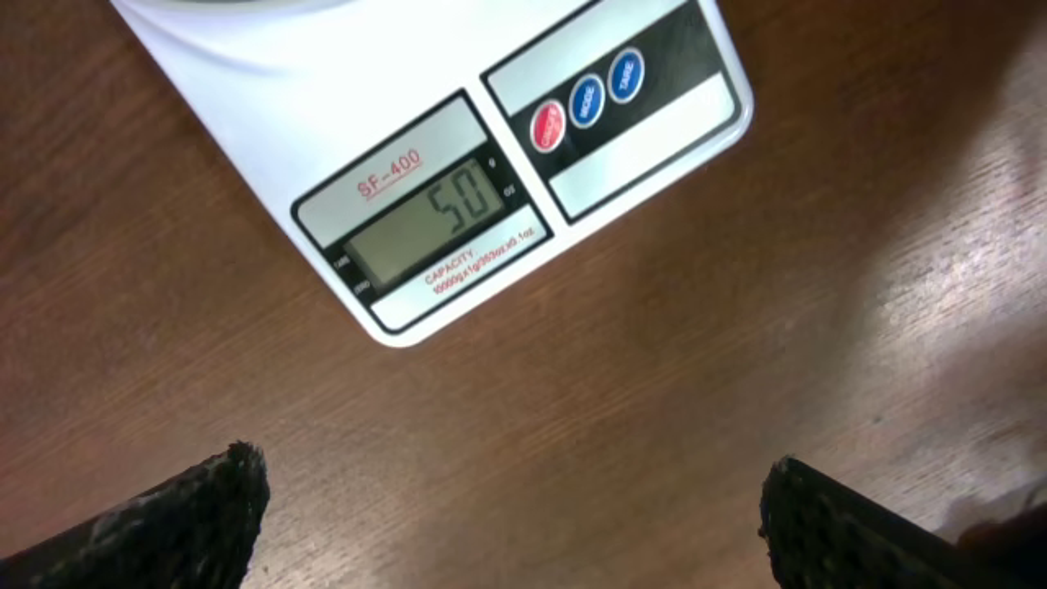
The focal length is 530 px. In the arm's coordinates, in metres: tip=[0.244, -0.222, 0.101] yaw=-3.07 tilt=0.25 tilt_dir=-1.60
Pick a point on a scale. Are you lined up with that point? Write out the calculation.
Scale: at (445, 131)
Going straight down, the gripper lands at: (514, 323)
Error right in the image: about -0.022 m
Error up in the image: about 0.069 m
Image right, in the arm's axes = (cos(yaw), sin(yaw)) = (cos(-3.07), sin(-3.07)) = (-0.997, -0.072)
Image up, in the arm's axes = (-sin(yaw), cos(yaw)) = (0.072, -0.997)
Move = error right * image right + error up * image up = -0.022 * (-0.997, -0.072) + 0.069 * (0.072, -0.997) = (0.027, -0.067) m
Target = tip + move = (0.244, -0.222) + (0.027, -0.067) = (0.271, -0.289) m
Distance to move = sqrt(0.027^2 + (-0.067)^2) = 0.072 m
Lined up (within 0.02 m)? 0.072 >= 0.02, so no
